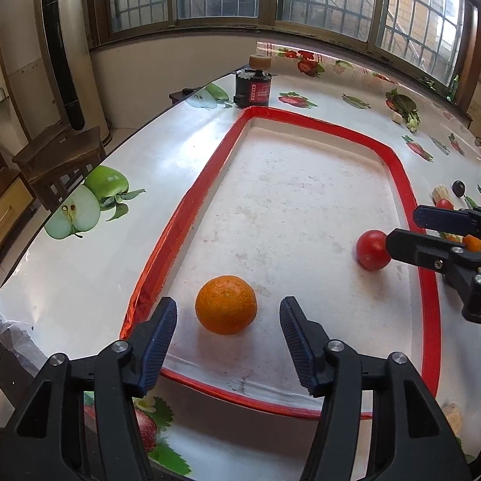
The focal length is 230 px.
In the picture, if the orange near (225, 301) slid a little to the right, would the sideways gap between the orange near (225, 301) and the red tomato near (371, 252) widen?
No
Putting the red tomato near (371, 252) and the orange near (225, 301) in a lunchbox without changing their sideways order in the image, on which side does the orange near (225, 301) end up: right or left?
Left
